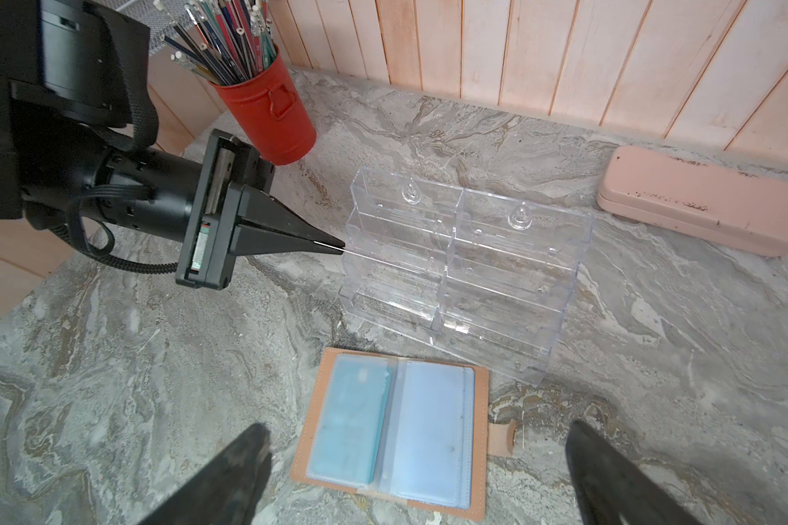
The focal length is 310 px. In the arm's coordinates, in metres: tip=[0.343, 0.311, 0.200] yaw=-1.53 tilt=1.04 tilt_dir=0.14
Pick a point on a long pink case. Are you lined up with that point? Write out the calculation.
Long pink case: at (747, 212)
Going straight down, the gripper lands at: (456, 461)
Gap right in the picture ≈ 0.282 m
Gap up in the picture ≈ 0.188 m
Picture right, in the arm's axes = (cos(yaw), sin(yaw)) = (cos(-1.53), sin(-1.53)) = (0.041, -0.999)
Picture up, in the arm's axes = (-sin(yaw), cos(yaw)) = (0.999, 0.041)
Move = gap right × picture right + gap up × picture up = 0.282 × (0.041, -0.999) + 0.188 × (0.999, 0.041) = (0.199, -0.274) m
New position = tip + move = (0.343, 0.311) + (0.199, -0.274) = (0.542, 0.037) m
Length of the move = √(0.199² + (-0.274)²) = 0.339 m
Lined up (within 0.02 m)? 0.339 ≥ 0.02, so no
